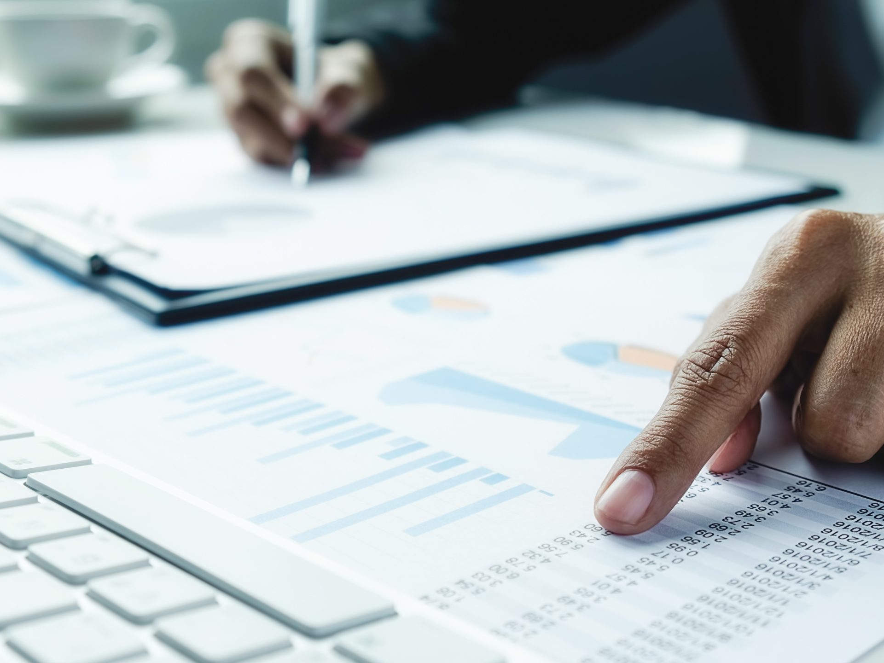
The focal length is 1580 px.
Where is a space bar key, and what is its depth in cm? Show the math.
Location: (214, 550)
Endpoints: (34, 472), (391, 613)
Span in pixels = √((391 - 34)² + (613 - 472)²) = 384 px
Physical span ≈ 9.9 cm
Distance from the camera = focal length × physical span / span in pixels = 1580 × 9.9 / 384 = 40.7 cm
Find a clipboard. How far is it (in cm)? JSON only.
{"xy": [195, 305], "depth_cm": 54.3}
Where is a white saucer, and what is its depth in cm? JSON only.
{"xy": [59, 103], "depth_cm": 83.3}
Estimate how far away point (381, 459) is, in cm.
45.4
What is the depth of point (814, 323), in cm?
46.7
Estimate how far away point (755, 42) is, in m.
1.021
